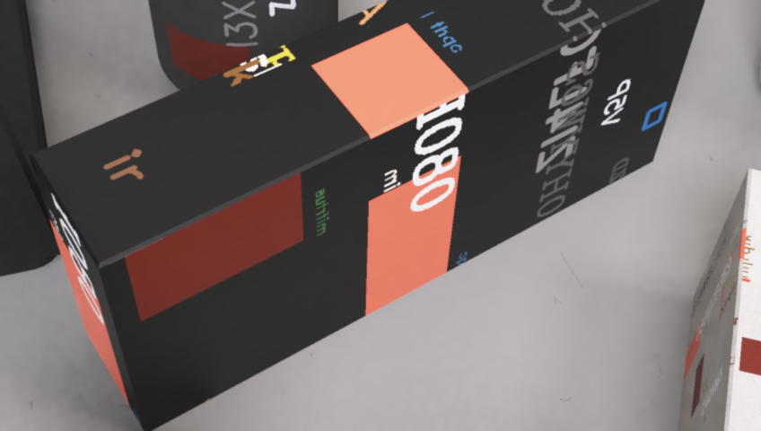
Point 414,13 further away than point 557,189? (Y/N)
Answer:
N
What's nearer the camera in this picture, point 515,218 or point 290,176?
Answer:
point 290,176
Depth of point 372,398 from the viewer in meters? A rough figure will do.
Answer:
0.34 meters
If I'm looking through this camera, how far away is point 201,145 in meters? A rough figure will do.
Answer:
0.29 meters
